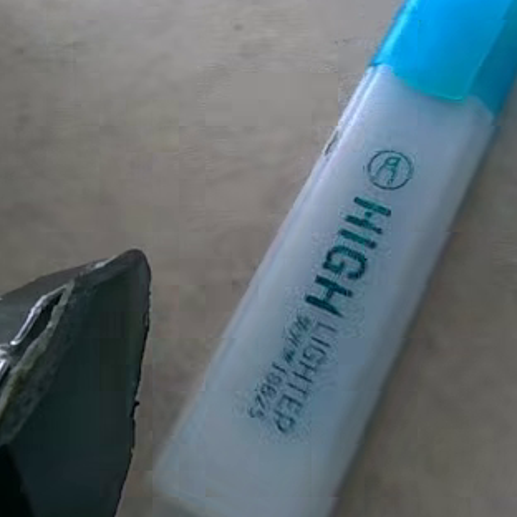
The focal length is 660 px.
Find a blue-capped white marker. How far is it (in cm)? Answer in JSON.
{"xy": [251, 469], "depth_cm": 8.5}
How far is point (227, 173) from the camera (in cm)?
12.0
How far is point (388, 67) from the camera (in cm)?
10.9
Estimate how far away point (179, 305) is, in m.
0.109
